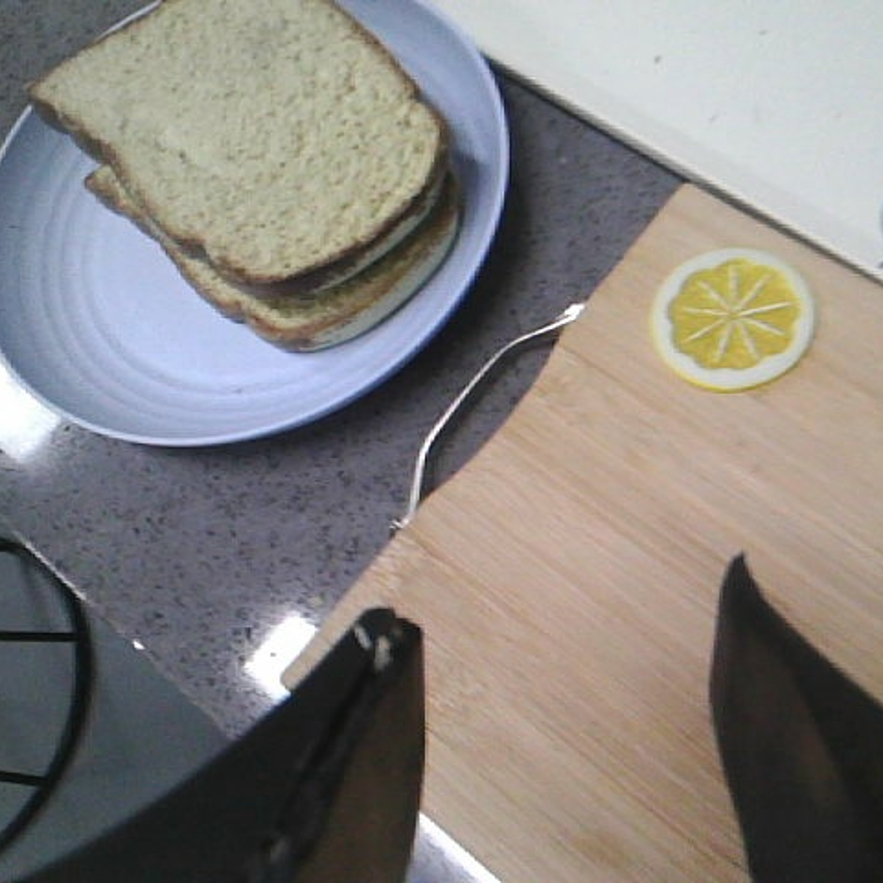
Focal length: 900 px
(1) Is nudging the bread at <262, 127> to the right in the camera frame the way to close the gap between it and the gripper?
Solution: Yes.
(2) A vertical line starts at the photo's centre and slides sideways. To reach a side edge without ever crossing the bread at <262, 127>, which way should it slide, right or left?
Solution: Right.
